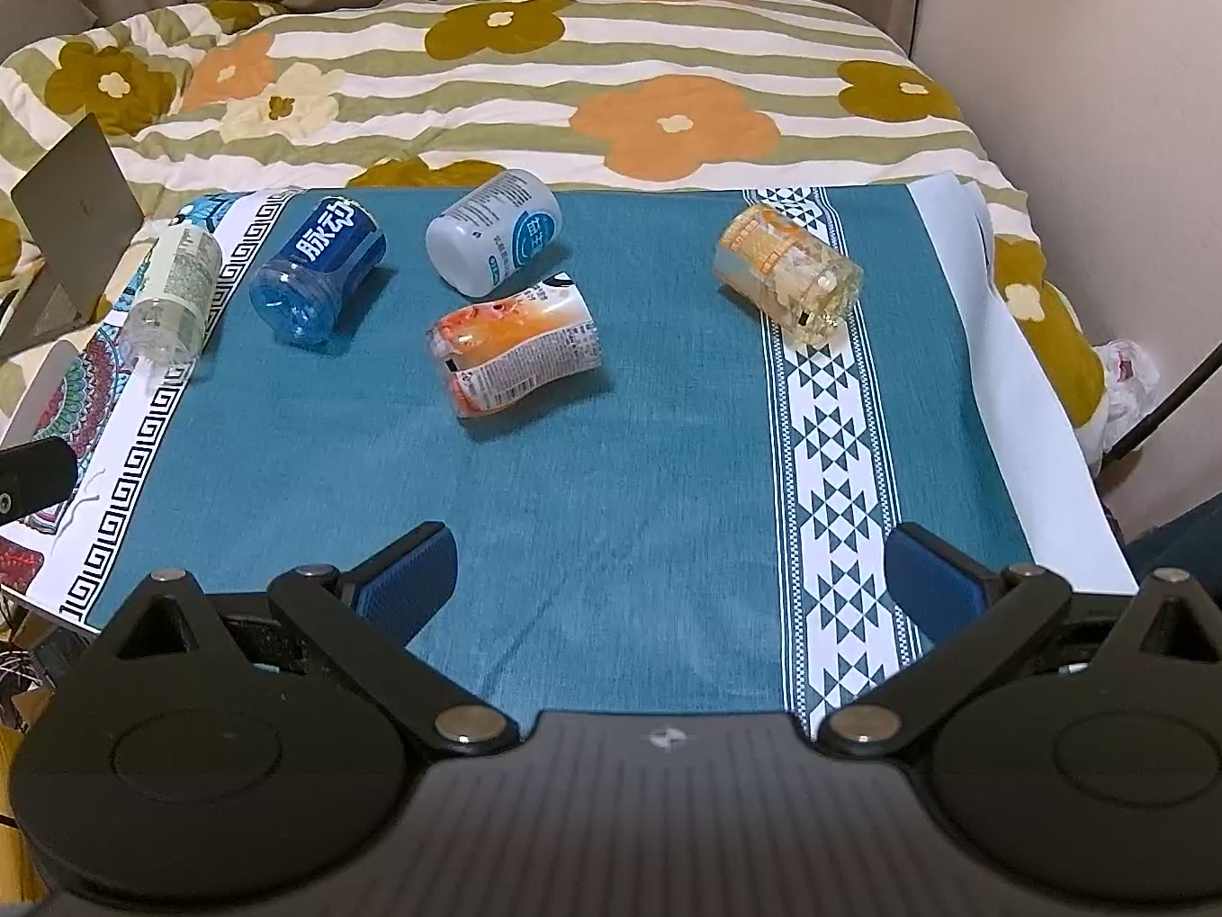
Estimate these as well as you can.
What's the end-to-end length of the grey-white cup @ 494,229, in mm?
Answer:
Approximately 91 mm
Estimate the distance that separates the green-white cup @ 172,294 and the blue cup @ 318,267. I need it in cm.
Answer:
Approximately 11.5 cm
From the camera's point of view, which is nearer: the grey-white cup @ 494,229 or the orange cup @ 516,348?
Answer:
The orange cup
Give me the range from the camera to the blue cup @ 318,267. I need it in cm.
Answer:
Approximately 37.6 cm
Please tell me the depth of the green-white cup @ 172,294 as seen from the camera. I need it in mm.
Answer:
Approximately 357 mm
